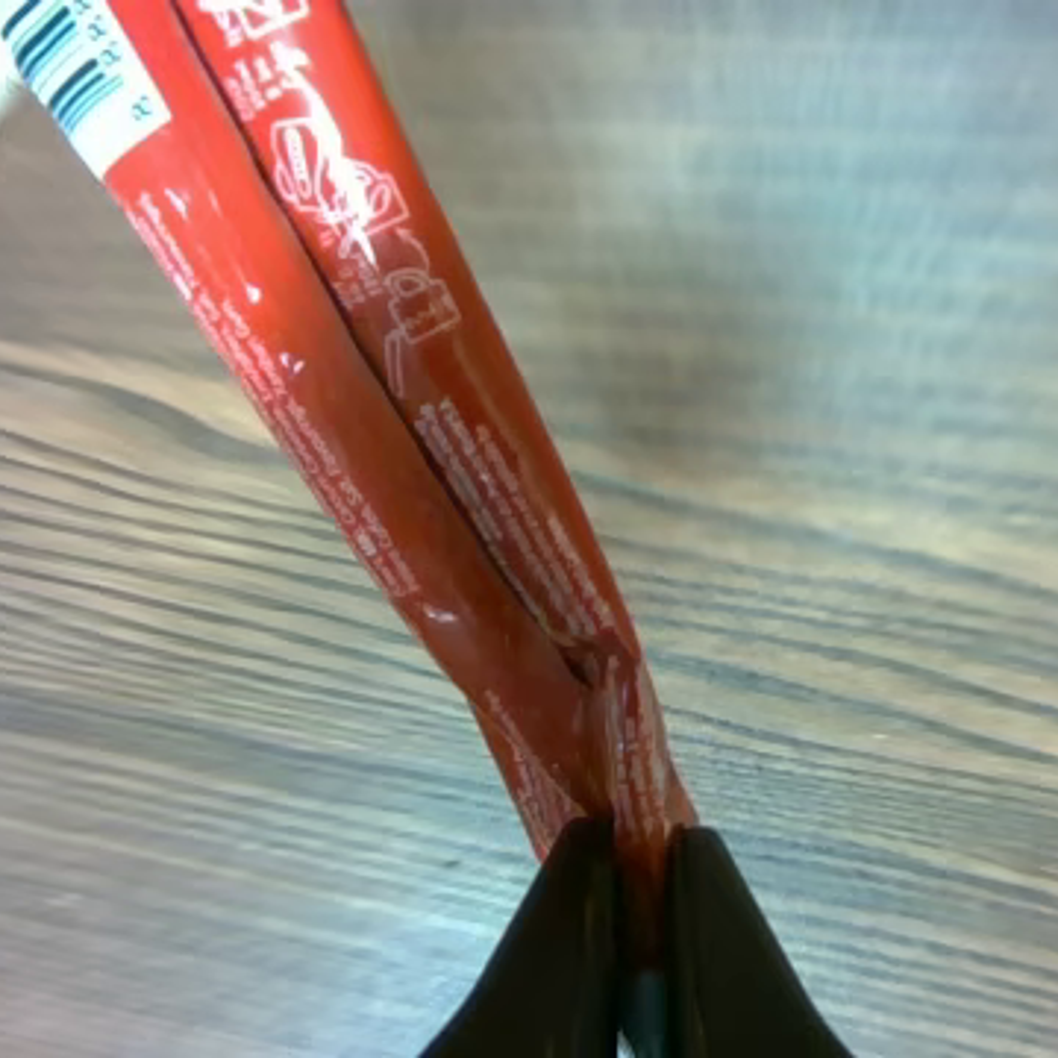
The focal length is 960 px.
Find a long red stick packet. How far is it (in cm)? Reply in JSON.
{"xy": [283, 48], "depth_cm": 7.7}
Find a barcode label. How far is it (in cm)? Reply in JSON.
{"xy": [72, 54], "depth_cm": 7.7}
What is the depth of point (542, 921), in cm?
7.1
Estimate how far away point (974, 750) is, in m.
0.190
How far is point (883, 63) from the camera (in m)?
0.172
